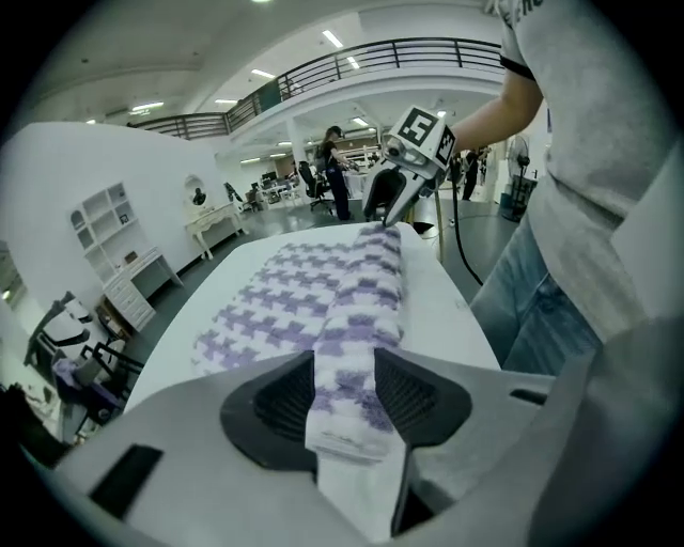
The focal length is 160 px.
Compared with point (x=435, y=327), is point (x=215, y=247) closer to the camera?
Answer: No.
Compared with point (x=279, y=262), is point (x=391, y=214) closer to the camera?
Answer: Yes.
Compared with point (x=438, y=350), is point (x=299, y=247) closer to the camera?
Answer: No.
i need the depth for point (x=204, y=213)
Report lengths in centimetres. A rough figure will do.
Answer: 362 cm.
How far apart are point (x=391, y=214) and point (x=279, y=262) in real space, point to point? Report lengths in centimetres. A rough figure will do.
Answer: 28 cm.
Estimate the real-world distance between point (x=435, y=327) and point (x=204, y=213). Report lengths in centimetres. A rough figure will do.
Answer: 564 cm.
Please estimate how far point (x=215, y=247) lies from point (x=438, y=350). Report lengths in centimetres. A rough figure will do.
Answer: 528 cm.
